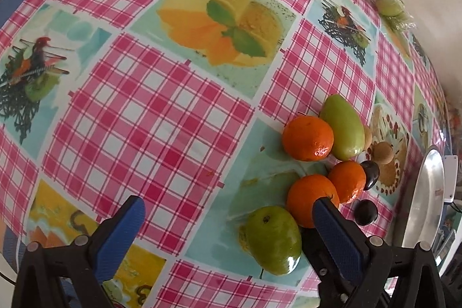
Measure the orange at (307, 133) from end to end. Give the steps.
Physical span ≈ 3.2 cm
Edge pixels: (307, 115), (307, 161)
Apparent span = 161 − 115 = 46 px
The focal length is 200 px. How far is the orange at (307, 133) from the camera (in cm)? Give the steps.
Distance = focal length × physical span ÷ apparent span = 200 × 3.2 ÷ 46 = 13.9 cm
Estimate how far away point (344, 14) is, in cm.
20.0
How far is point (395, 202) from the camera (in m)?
0.20
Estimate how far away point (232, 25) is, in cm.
15.3
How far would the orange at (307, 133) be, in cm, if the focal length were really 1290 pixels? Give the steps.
Distance = focal length × physical span ÷ apparent span = 1290 × 3.2 ÷ 46 = 89.7 cm
